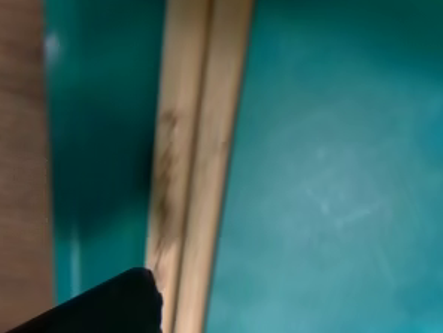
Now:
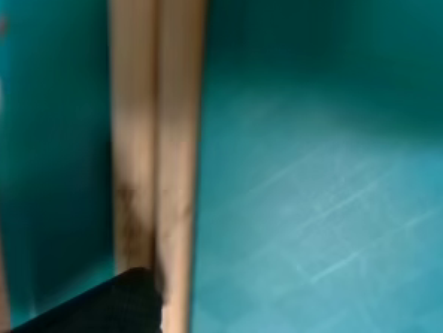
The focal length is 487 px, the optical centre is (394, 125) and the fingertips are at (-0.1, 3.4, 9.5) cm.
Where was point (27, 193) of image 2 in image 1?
[77, 115]
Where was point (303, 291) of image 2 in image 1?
[321, 237]
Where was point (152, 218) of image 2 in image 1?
[192, 147]
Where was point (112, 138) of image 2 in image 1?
[162, 55]
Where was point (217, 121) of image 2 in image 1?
[262, 54]
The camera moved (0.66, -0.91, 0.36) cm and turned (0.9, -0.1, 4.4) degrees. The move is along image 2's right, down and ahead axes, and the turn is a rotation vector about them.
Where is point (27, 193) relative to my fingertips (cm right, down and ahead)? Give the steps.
Same point in image 1: (77, 115)
Lens distortion: small
Corrected for the turn = (77, 115) rotated by (-0.9, 0.1, -4.4) degrees = (79, 147)
Parallax in x = 79 - 27 = 52 px
Pixels from centre = 79 - 394 = -315 px
Depth = (focal length · move right - pixels from centre · move ahead) / parallax = (487 · 0.66 - (-315) · 0.36) / 52 = (321.42 - (-113.4)) / 52 = 434.82 / 52 = 8.4 cm
Right of the camera = (x - centre x) · depth / focal length = (27 - 394) · 8.4 / 487 = -6.3 cm
Down from the camera = (y - centre y) · depth / focal length = (193 - 125) · 8.4 / 487 = 1.2 cm
From the fingertips = (right, down, depth) - fingertips = (-6.3, 1.2, 8.4) - (-0.1, 3.4, 9.5) = (-6.2, -2.2, -1.1) cm
If I closed now, would that point be between the fingertips? no
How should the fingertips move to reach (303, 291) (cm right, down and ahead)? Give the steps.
Same point in image 1: (321, 237)
Lens distortion: small
Corrected for the turn = (321, 237) rotated by (-0.9, 0.1, -4.4) degrees = (331, 250)
Parallax in y = 250 - 291 = -41 px
Pixels from centre = 250 - 125 = 125 px
Depth = (focal length · move down - pixels from centre · move ahead) / parallax = (487 · (-0.91) - 125 · 0.36) / (-41) = (-443.17 - 45) / (-41) = -488.17 / (-41) = 11.9 cm
Right of the camera = (x - centre x) · depth / focal length = (303 - 394) · 11.9 / 487 = -2.2 cm
Down from the camera = (y - centre y) · depth / focal length = (291 - 125) · 11.9 / 487 = 4.1 cm
From the fingertips = (right, down, depth) - fingertips = (-2.2, 4.1, 11.9) - (-0.1, 3.4, 9.5) = (-2.1, 0.7, 2.4) cm
If I closed now, would that point be between the fingertips? no
